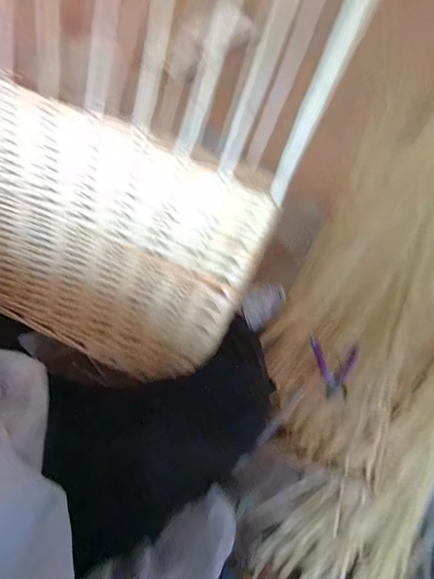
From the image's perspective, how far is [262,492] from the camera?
0.63 m

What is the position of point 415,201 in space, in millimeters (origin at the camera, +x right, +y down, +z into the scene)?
(633, -282, 923)

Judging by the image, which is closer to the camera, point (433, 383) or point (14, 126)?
point (14, 126)

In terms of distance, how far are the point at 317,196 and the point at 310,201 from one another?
0.03 m

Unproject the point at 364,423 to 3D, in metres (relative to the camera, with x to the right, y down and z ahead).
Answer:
(0.326, 0.297, 0.640)

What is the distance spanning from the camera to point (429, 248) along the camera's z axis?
0.84 metres

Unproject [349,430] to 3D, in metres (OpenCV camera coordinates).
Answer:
(0.295, 0.313, 0.642)

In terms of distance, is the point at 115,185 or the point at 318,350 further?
the point at 318,350

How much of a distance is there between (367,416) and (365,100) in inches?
40.70

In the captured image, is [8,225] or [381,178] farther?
[381,178]

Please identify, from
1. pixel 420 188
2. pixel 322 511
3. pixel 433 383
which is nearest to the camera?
pixel 322 511

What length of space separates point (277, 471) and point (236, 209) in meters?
0.60

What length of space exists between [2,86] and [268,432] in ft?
2.29

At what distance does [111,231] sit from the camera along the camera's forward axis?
0.36 metres

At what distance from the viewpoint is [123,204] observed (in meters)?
0.34

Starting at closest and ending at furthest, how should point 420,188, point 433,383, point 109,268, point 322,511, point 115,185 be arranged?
1. point 115,185
2. point 109,268
3. point 322,511
4. point 433,383
5. point 420,188

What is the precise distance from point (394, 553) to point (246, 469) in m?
0.31

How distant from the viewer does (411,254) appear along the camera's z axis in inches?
33.16

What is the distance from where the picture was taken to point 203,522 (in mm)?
435

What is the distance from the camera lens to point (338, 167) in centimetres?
100.9

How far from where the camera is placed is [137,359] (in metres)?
0.43

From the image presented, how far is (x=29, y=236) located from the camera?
39.8 cm

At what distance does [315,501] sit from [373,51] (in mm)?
1381
